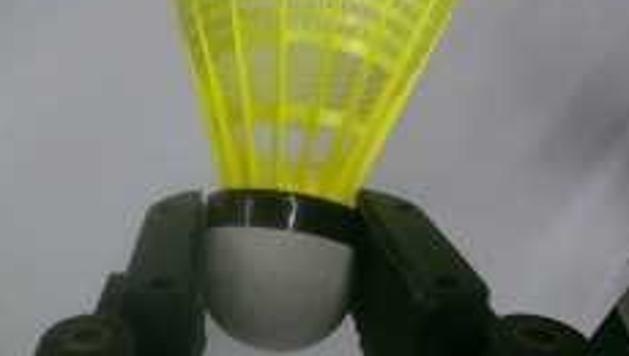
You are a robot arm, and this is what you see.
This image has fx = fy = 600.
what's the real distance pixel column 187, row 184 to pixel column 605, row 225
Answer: 28.7 cm
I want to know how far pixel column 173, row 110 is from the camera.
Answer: 32.5 cm
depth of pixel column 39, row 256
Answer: 27.9 cm
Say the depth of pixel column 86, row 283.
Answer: 28.6 cm
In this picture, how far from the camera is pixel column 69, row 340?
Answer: 6.6 cm
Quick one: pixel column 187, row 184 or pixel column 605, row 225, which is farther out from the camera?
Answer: pixel column 605, row 225
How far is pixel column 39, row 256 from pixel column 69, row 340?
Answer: 24.0 cm
